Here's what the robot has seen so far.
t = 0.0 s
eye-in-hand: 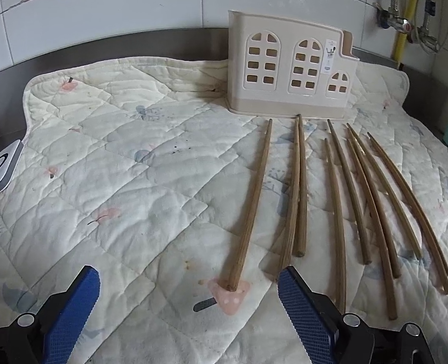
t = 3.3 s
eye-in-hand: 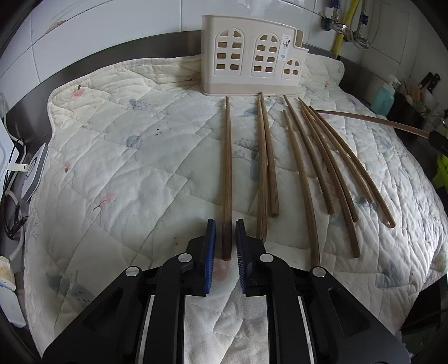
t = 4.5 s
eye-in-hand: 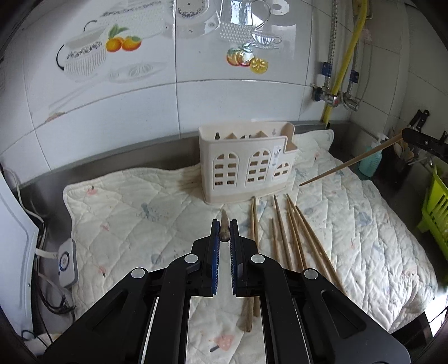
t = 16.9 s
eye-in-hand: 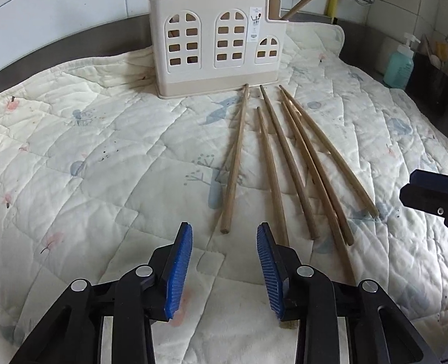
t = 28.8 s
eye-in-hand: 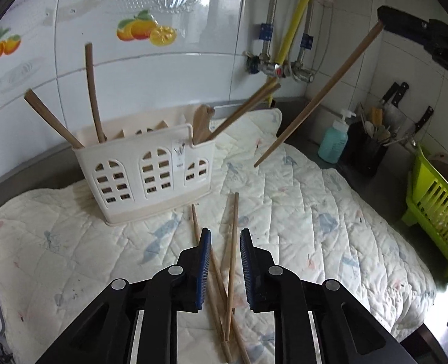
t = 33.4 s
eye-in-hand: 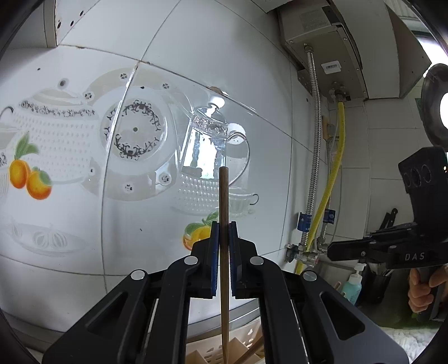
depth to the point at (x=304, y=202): 41.1 centimetres
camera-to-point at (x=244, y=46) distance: 26.1 centimetres
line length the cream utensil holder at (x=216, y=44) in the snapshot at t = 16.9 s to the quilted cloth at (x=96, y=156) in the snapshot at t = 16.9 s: 19.5 centimetres
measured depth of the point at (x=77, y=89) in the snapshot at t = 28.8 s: 19.1 centimetres
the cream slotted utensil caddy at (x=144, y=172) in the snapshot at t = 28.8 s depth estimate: 22.6 centimetres
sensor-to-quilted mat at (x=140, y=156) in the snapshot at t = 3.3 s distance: 17.0 centimetres
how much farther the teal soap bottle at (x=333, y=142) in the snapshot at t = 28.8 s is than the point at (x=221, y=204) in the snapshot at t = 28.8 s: 12.9 centimetres
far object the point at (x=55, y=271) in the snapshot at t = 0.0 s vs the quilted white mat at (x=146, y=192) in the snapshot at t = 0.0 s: The quilted white mat at (x=146, y=192) in the snapshot at t = 0.0 s
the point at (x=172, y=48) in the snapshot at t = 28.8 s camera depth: 24.8 centimetres
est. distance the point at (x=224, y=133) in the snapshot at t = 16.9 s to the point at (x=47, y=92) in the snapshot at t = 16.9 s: 27.7 centimetres
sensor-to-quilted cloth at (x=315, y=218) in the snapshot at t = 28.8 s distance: 30.5 centimetres
